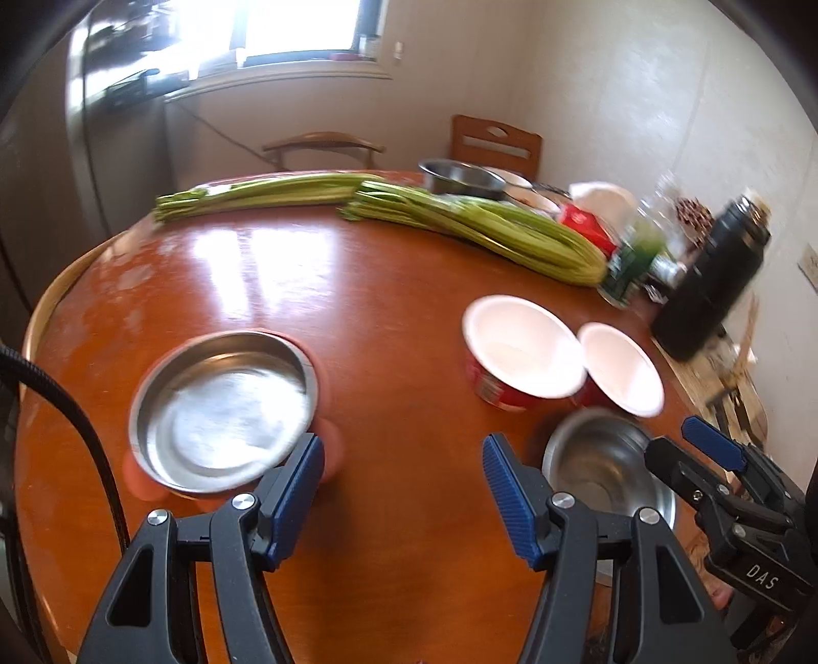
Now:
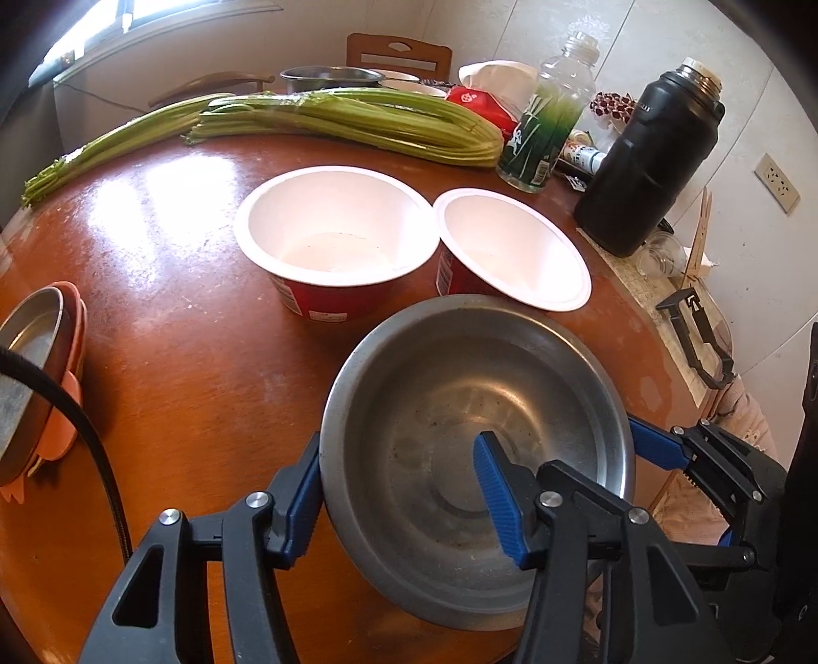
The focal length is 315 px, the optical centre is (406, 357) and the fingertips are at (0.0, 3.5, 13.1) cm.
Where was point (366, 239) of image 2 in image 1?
[528, 354]
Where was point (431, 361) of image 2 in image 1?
[576, 443]
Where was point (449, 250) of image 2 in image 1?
[589, 376]
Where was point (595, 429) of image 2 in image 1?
[658, 493]
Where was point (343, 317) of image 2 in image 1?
[522, 410]
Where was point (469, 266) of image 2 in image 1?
[601, 387]
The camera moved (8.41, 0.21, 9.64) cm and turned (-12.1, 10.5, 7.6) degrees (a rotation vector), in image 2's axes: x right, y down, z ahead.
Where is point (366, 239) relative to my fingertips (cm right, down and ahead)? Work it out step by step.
In image 1: (528, 354)
Lens distortion: too large to triangulate
Depth ≈ 20.4 cm
Right of the camera ≈ -2.7 cm
Down from the camera ≈ -8.1 cm
Offset = (right, down, depth) - fingertips = (-2.7, -8.1, 20.4) - (0.0, 3.5, 13.1) = (-2.7, -11.6, 7.3) cm
If I closed now, would that point be between the fingertips? no
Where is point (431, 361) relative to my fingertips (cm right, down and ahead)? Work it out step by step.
In image 1: (576, 443)
Lens distortion: too large to triangulate
Depth ≈ 14.5 cm
Right of the camera = (x - centre x) · depth / focal length = (431 - 406) · 14.5 / 315 = 1.2 cm
Down from the camera = (y - centre y) · depth / focal length = (361 - 357) · 14.5 / 315 = 0.2 cm
Offset = (right, down, depth) - fingertips = (1.2, 0.2, 14.5) - (0.0, 3.5, 13.1) = (1.2, -3.3, 1.4) cm
If I closed now, would that point be between the fingertips? no
